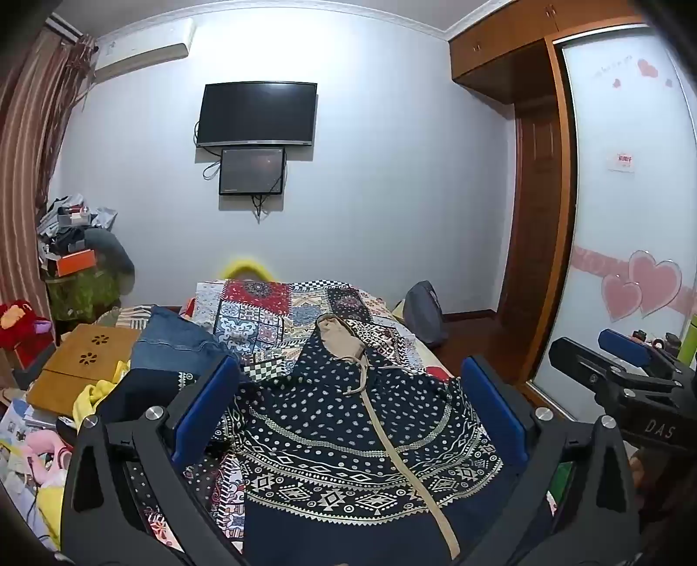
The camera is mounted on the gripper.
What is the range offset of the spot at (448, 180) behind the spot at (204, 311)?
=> My estimate is 3.4 ft.
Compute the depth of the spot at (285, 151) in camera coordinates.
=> Around 4.8 ft.
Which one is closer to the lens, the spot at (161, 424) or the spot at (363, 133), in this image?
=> It's the spot at (161, 424).
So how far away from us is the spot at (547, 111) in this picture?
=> Depth: 4.3 ft.
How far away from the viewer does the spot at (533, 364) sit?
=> Maybe 3.6 ft.
